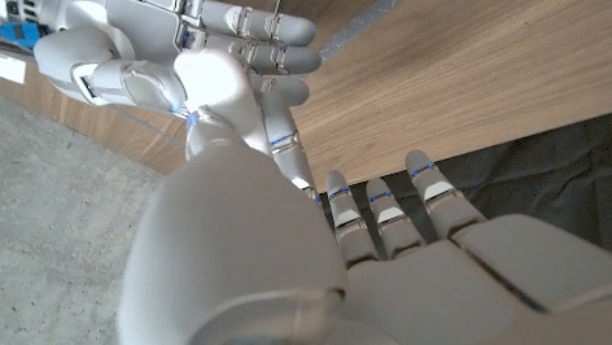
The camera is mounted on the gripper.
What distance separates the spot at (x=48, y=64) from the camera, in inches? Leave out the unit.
6.5
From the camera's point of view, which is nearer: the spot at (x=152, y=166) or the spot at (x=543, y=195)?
spot at (x=543, y=195)
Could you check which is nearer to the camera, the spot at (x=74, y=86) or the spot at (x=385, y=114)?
spot at (x=74, y=86)
